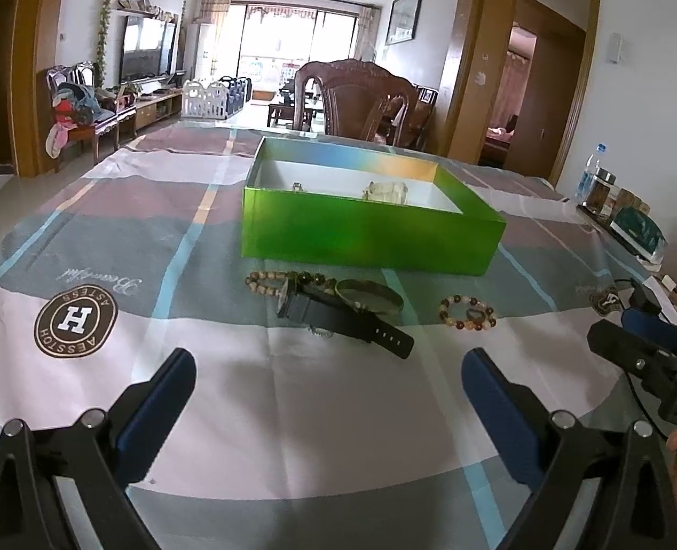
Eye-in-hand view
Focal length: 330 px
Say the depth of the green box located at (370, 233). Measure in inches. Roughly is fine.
That's 12 inches.
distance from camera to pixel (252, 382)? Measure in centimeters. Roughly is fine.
Estimated at 20 centimeters.
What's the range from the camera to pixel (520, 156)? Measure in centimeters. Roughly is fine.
294 centimeters or so.
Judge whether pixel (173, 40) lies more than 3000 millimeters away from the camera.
Yes
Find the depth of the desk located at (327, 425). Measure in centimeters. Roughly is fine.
Roughly 19 centimeters.
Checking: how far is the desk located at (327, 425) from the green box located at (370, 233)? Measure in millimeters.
About 182 millimeters.
